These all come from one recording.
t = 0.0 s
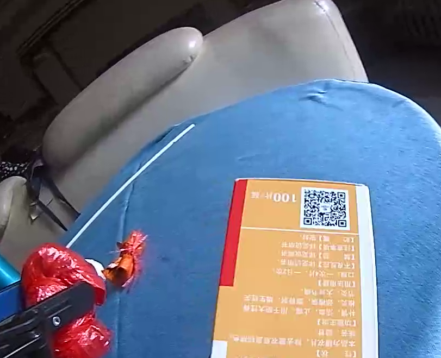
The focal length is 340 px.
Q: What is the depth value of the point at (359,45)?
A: 2347 millimeters
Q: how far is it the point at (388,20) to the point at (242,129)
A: 2241 millimeters
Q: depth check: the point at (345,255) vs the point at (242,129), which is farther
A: the point at (242,129)
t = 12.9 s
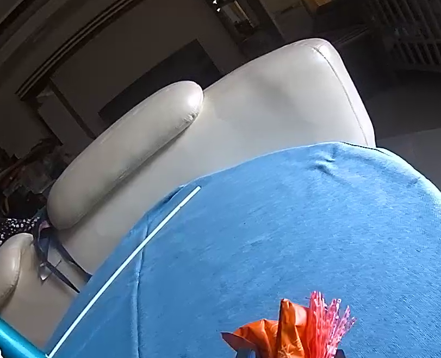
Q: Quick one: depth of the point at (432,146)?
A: 1430 millimeters
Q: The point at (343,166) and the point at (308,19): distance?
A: 4358 millimeters
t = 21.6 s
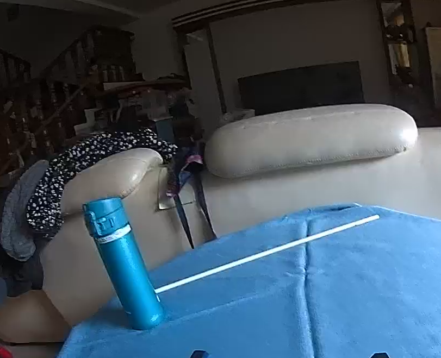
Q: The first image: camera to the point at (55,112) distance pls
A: 4193 millimeters
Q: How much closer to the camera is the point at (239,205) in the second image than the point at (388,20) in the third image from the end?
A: 1529 millimeters
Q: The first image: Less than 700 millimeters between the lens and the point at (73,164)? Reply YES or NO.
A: NO
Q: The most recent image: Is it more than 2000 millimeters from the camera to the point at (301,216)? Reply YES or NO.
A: NO
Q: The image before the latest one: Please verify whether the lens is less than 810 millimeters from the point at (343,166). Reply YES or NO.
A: YES
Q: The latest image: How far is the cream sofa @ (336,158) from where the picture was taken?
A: 748 millimeters
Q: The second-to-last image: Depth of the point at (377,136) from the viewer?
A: 1842 millimeters
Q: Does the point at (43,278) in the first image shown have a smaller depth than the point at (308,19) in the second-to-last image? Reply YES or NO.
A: YES
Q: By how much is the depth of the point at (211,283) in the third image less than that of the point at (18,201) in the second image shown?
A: 2308 millimeters
